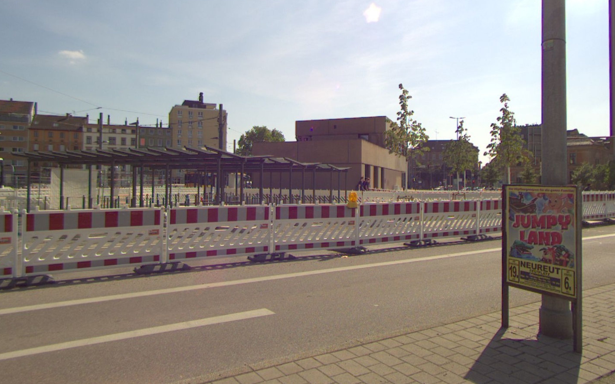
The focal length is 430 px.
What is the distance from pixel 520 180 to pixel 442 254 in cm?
497

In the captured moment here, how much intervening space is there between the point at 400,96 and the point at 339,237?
12137mm

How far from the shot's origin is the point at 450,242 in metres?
10.4

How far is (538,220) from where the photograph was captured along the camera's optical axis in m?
3.71

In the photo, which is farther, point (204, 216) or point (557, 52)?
point (204, 216)

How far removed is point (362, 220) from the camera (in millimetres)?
16081

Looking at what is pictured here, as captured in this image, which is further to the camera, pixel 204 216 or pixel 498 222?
pixel 204 216

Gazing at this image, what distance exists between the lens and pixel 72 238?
37.6ft

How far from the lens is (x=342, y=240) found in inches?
379

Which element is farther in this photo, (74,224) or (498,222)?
(74,224)

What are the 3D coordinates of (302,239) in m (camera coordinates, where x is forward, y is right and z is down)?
(9.11, -0.11, 0.96)

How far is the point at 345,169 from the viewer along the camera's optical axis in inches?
1254

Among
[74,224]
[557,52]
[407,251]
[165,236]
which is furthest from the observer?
[165,236]

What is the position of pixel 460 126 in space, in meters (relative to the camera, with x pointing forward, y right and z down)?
(28.57, 10.03, -4.18)

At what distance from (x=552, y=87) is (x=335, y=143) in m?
28.4

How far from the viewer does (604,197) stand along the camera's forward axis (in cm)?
1773

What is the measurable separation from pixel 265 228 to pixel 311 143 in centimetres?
1850

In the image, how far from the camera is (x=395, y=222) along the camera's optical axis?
48.1 ft

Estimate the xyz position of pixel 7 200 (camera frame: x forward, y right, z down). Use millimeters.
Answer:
(16839, -12311, 321)

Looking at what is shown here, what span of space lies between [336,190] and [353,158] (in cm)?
402

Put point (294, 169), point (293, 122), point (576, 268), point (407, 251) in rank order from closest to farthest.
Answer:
point (576, 268), point (407, 251), point (294, 169), point (293, 122)

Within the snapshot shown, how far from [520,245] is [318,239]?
5752 millimetres

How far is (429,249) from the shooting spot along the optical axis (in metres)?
9.56
